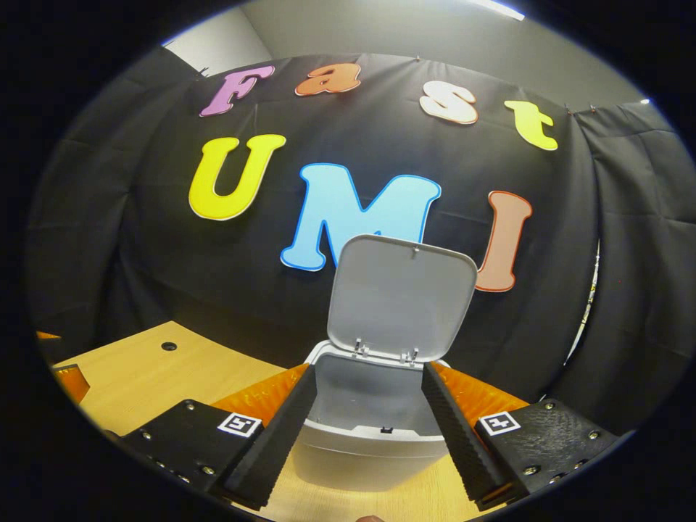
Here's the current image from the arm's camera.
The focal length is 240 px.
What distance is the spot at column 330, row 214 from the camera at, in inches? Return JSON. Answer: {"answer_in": 20.9}
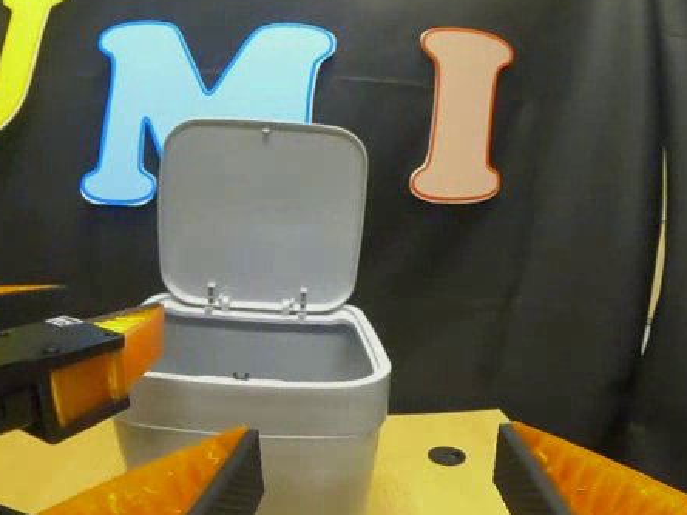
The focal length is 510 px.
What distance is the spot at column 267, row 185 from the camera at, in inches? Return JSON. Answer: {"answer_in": 17.4}
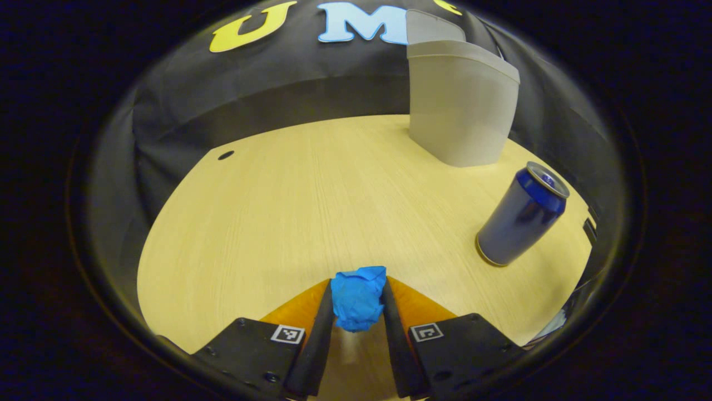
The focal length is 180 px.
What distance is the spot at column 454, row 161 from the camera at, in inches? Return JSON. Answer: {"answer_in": 11.5}
